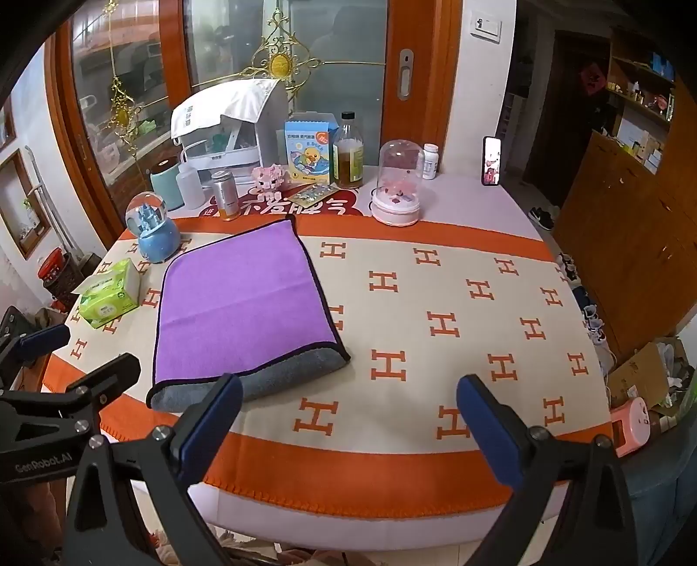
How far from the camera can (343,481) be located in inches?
9.87

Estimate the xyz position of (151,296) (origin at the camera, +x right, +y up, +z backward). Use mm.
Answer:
(-381, 6, -412)

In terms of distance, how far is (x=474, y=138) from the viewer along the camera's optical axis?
2.073 ft

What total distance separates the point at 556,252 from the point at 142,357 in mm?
2477

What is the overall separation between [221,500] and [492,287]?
532 mm

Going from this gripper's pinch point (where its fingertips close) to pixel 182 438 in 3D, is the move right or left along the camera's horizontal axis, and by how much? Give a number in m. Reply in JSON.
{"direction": "left", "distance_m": 0.056}

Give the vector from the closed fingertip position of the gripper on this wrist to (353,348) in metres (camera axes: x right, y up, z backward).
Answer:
(0.005, -0.031, -0.232)

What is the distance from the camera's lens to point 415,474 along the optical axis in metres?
0.254

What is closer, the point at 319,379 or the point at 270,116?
the point at 319,379

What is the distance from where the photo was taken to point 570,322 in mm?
383

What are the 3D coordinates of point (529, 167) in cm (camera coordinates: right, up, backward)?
(215.8, 157.5, -236.1)

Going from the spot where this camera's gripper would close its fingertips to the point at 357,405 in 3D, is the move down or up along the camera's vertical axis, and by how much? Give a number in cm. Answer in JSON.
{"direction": "down", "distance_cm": 9.4}

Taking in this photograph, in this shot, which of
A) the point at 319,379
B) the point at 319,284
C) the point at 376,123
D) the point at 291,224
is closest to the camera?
the point at 319,379

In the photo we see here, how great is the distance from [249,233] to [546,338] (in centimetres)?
60.0

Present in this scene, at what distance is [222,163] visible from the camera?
0.593 meters

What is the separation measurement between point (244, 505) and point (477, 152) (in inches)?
38.17

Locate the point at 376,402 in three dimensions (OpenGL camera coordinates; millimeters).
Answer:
(34, -127, -314)

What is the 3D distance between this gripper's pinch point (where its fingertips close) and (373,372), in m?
0.220

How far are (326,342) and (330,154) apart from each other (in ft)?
1.579

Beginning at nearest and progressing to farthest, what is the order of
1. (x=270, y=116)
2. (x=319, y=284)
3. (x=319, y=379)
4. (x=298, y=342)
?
(x=319, y=379) → (x=298, y=342) → (x=319, y=284) → (x=270, y=116)

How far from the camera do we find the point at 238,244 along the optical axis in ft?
1.602

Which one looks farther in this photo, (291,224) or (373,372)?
(291,224)

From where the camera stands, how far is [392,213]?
51.2 cm

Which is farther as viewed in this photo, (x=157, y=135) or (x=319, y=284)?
(x=157, y=135)

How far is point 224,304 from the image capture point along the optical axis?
39.9 cm

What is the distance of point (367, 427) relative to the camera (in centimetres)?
29.3

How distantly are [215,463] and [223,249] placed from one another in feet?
1.270
